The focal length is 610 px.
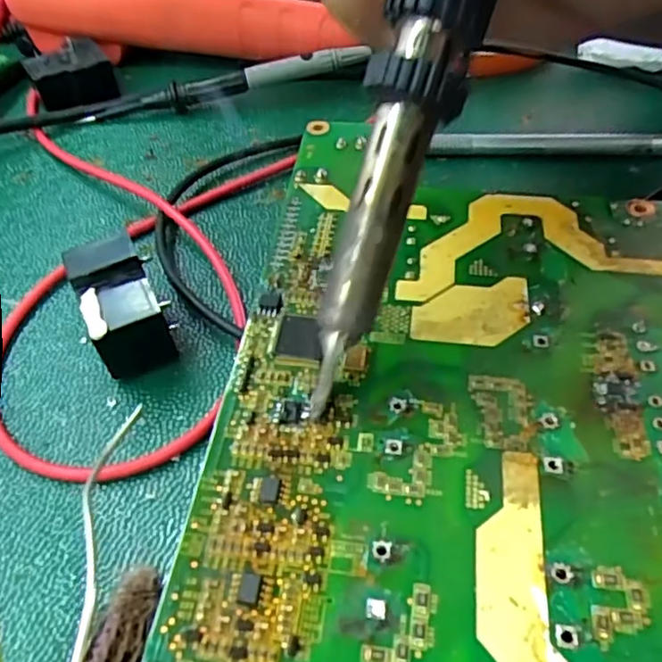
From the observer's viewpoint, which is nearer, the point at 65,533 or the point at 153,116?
the point at 65,533

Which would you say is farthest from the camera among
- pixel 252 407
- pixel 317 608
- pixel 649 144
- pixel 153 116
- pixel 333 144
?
pixel 153 116

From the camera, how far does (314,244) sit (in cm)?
16.0

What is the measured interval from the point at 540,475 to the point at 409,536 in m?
0.028

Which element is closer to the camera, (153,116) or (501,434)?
(501,434)

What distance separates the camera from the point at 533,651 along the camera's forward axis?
0.318 ft

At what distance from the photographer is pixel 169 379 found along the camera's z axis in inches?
6.91

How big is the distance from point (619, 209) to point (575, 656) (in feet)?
0.377

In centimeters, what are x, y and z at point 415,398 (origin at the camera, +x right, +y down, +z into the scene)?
(1.8, 1.4, 12.8)

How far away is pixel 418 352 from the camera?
0.136 metres

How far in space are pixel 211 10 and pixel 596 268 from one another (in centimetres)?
19.8

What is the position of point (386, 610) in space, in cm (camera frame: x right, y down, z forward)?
(0.9, 4.7, 10.2)

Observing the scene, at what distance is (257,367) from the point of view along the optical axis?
135 millimetres

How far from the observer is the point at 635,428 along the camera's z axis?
0.399ft

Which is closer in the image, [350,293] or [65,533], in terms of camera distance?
[350,293]

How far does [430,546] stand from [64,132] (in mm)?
233

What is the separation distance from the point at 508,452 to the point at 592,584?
1.06 inches

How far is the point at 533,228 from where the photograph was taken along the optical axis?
16.0cm

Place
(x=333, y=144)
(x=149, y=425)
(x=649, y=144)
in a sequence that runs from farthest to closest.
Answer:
1. (x=649, y=144)
2. (x=333, y=144)
3. (x=149, y=425)

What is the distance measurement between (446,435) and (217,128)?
7.43 inches

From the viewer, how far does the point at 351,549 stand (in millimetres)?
109

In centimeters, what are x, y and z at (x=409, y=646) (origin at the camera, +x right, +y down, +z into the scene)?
(1.3, 5.1, 9.8)

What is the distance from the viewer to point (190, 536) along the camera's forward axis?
0.366 ft
